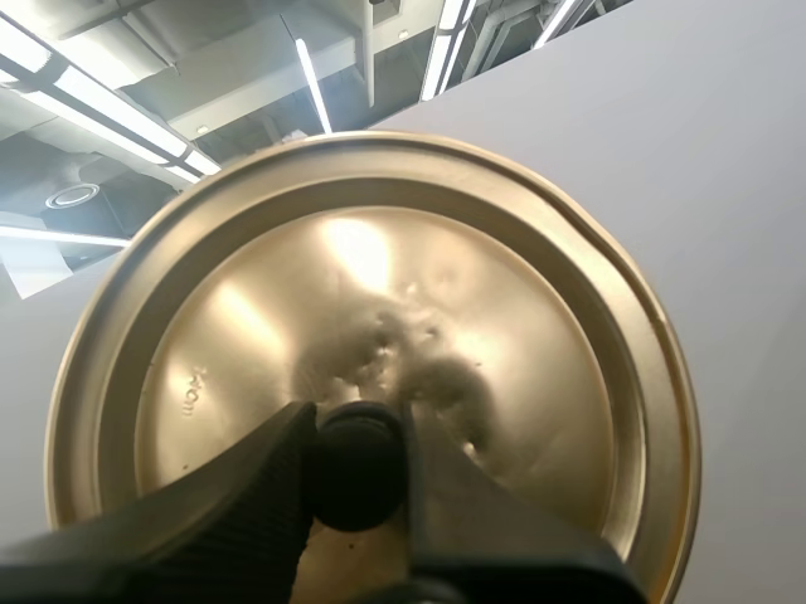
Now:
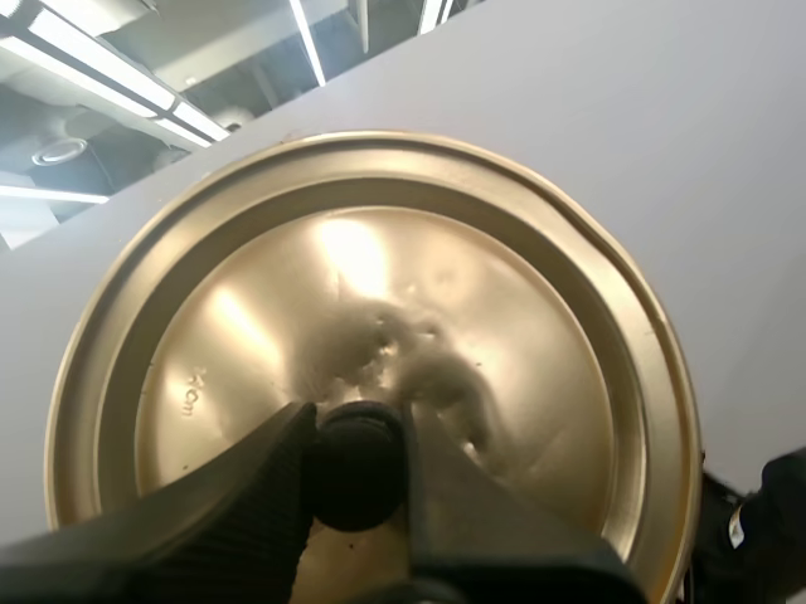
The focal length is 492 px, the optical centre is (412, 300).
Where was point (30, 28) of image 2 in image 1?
[56, 83]
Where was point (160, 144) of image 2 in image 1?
[170, 189]
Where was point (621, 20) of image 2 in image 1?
[611, 88]
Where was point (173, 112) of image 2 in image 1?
[184, 160]
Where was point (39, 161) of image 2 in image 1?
[52, 204]
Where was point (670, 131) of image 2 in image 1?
[661, 190]
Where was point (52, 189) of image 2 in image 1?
[62, 231]
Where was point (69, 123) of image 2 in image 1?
[84, 169]
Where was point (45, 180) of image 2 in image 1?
[57, 223]
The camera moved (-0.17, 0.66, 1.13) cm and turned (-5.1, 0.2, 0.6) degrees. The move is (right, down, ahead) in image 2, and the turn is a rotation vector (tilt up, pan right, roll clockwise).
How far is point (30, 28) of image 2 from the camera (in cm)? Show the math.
Same point in image 1: (56, 83)
Lens distortion: small
With the camera's turn undone = (56, 83) rotated by (5.1, -0.2, -0.6) degrees = (35, 32)
Parallax in x = 35 - 30 = 5 px, too small to triangulate
Depth by eye ≈ 182.9 cm
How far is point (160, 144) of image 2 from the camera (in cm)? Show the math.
Same point in image 1: (170, 189)
Lens distortion: small
With the camera's turn undone = (170, 189) rotated by (5.1, -0.2, -0.6) degrees = (161, 144)
Parallax in x = 161 - 160 = 1 px, too small to triangulate
Depth by eye ≈ 279.5 cm
